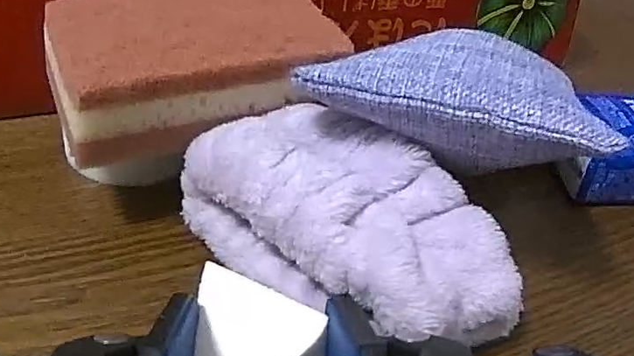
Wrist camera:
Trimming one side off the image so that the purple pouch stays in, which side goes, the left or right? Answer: left
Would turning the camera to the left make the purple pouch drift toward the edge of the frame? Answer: yes
